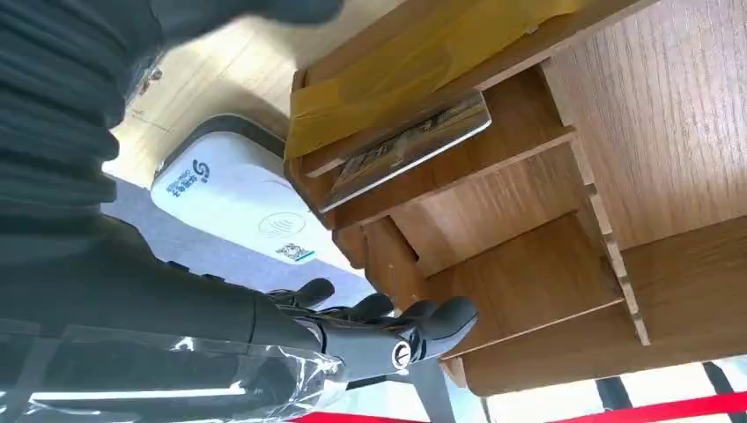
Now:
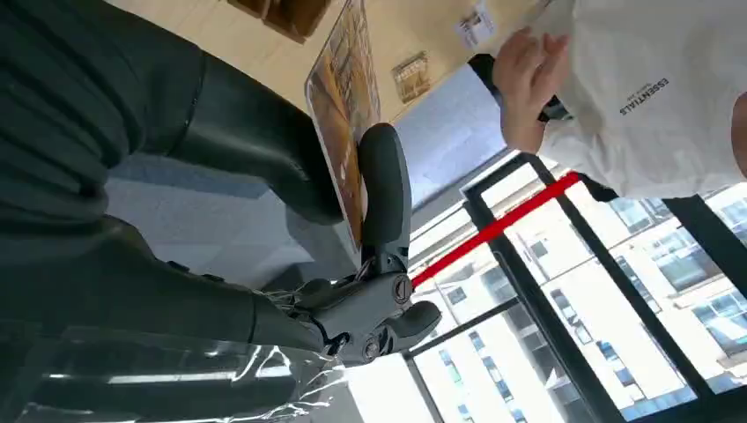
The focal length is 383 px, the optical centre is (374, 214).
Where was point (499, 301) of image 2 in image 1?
out of view
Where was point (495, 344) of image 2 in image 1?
out of view
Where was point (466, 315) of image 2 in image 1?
out of view
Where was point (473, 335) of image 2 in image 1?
out of view
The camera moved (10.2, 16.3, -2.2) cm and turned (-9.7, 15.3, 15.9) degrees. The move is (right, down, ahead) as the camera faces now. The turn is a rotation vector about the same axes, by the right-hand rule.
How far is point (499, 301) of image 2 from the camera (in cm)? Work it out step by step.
Same point in image 1: out of view, so can't triangulate
Estimated depth ≈ 354.1 cm
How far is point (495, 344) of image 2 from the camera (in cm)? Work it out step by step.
Same point in image 1: out of view, so can't triangulate
Estimated depth ≈ 349.2 cm
